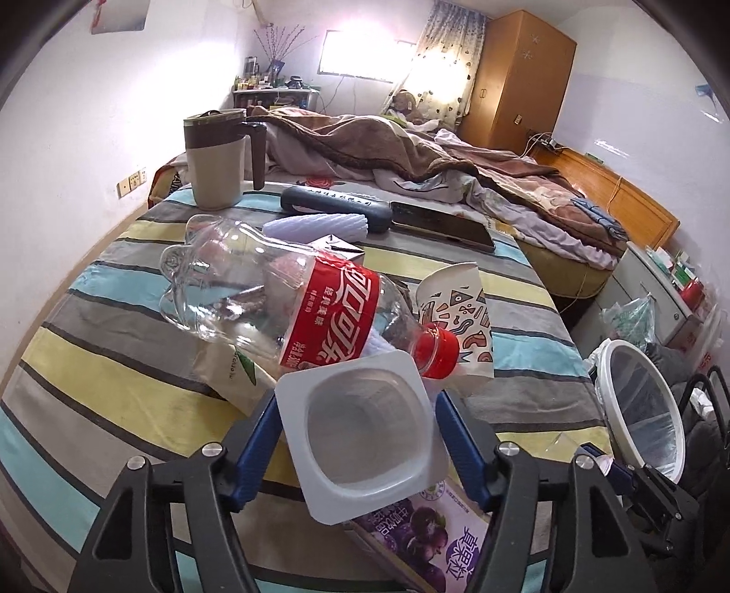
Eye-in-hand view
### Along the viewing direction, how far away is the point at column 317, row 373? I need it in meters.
0.107

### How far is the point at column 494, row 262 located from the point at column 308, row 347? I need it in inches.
12.5

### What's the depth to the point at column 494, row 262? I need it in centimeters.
34.0

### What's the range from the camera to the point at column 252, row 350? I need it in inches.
4.8

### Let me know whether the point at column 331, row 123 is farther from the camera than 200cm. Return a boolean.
false

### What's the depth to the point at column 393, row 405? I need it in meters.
0.112

